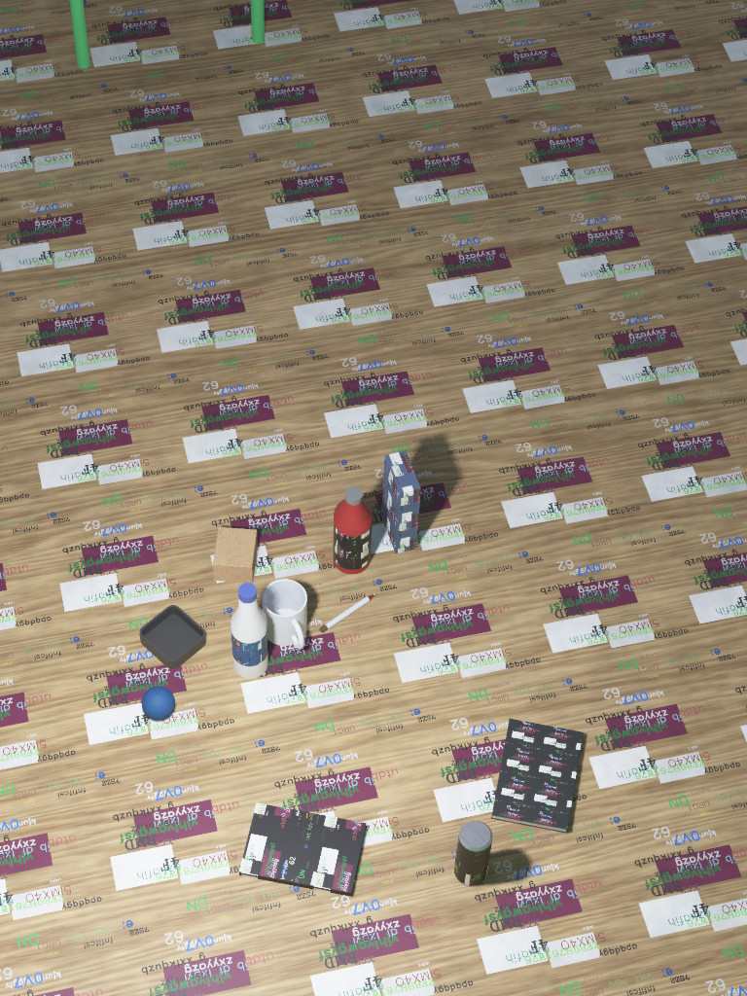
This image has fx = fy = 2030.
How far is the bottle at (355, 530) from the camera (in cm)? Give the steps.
Physical size ≈ 6.4 cm
Opposite edges: (334, 530), (371, 531)
Size in the image = √((371 − 334)² + (531 − 530)²) = 37 px
Distance from the camera = focal length × physical size ÷ size in the image = 2030 × 6.4 ÷ 37 = 351.1 cm
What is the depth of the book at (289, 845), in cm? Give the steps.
Physical size ≈ 18.2 cm
Opposite edges: (247, 838), (358, 859)
Size in the image = √((358 − 247)² + (859 − 838)²) = 113 px
Distance from the camera = focal length × physical size ÷ size in the image = 2030 × 18.2 ÷ 113 = 327.0 cm
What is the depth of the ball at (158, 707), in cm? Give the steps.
Physical size ≈ 5.5 cm
Opposite edges: (158, 686), (158, 719)
Size in the image = 719 − 686 = 33 px
Distance from the camera = focal length × physical size ÷ size in the image = 2030 × 5.5 ÷ 33 = 338.3 cm
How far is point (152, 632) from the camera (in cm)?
351.0
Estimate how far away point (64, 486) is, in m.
3.688
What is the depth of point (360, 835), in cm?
328.7
